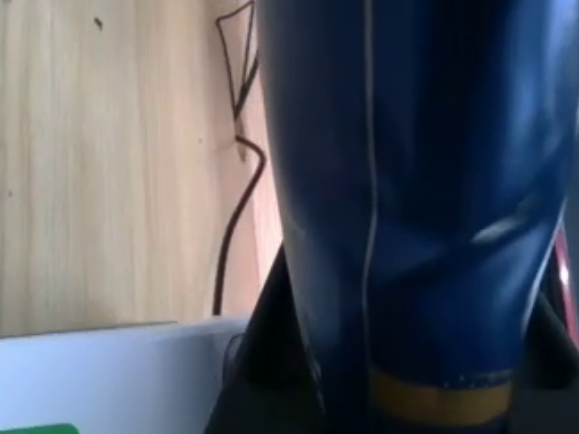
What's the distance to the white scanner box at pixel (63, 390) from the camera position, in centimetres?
About 10.3 cm from the camera.
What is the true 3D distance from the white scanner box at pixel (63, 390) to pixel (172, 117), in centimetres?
Around 21.5 cm.
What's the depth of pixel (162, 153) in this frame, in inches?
Maybe 11.0 in.
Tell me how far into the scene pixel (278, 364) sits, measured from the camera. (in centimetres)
8.2 cm or so.
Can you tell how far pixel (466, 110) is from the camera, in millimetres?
Approximately 47 mm.
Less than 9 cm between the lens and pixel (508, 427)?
Yes.
